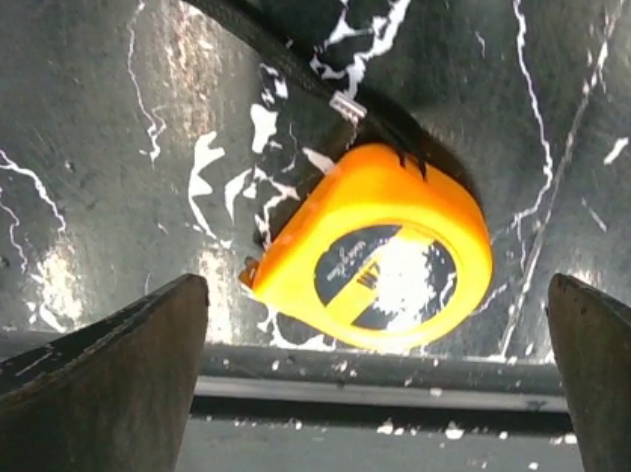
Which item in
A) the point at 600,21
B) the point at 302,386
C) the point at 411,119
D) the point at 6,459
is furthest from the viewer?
the point at 302,386

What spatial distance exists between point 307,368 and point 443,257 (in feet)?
0.297

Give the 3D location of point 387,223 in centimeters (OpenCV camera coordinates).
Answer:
(1.9, -0.3, 15.5)

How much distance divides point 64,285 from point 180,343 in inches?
3.61

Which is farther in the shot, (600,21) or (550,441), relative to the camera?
(550,441)

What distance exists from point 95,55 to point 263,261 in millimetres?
72

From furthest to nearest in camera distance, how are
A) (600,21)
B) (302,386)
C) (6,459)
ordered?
(302,386) > (600,21) > (6,459)

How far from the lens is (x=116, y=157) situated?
0.175 metres

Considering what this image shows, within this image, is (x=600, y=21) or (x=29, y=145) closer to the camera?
(x=600, y=21)

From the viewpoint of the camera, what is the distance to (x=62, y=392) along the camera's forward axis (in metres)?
0.087

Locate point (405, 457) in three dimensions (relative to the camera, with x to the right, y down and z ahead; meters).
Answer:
(0.039, 0.094, 0.251)

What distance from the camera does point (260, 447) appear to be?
254 millimetres

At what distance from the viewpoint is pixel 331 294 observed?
172 millimetres

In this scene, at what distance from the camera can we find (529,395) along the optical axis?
23.1cm

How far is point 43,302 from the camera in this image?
213 millimetres

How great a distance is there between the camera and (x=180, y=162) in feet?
0.570

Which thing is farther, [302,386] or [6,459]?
[302,386]

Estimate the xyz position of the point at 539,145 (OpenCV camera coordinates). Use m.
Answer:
(0.063, -0.025, 0.160)

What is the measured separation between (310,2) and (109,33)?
5.1 cm

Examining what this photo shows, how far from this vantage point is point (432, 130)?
0.526ft

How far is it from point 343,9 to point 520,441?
0.188 metres

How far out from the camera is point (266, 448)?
254 millimetres

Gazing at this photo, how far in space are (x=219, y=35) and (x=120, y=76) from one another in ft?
0.098
